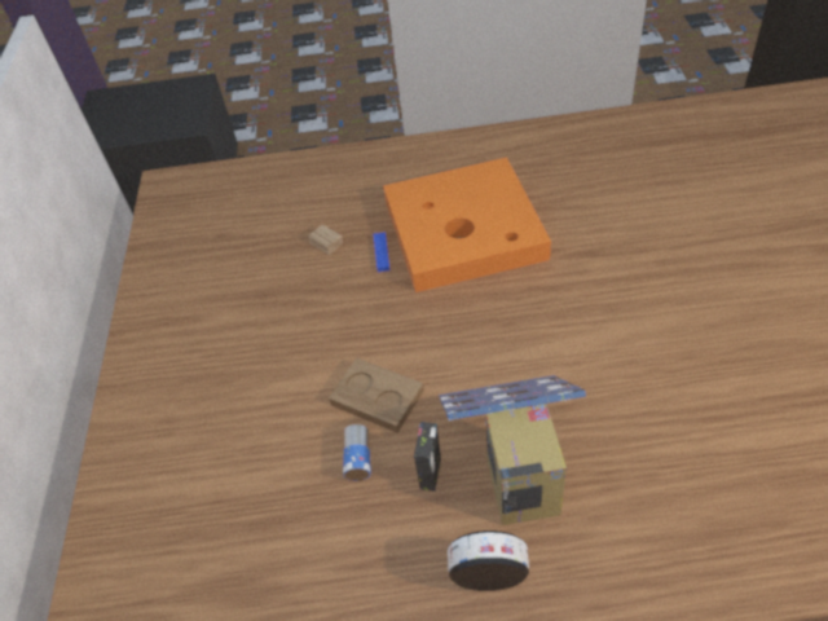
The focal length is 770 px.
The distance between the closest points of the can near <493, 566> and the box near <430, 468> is 90 mm.
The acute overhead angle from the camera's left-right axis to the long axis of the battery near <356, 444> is 86°.
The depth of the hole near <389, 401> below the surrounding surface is 5 mm.
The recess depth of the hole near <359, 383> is 6 mm.
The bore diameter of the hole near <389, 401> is 36 mm.
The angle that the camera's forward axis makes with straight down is 41°.
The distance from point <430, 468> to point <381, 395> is 156 mm.
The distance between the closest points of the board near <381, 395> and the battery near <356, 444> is 20 mm.
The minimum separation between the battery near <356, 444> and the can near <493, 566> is 147 mm.
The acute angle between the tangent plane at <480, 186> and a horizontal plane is 0°.
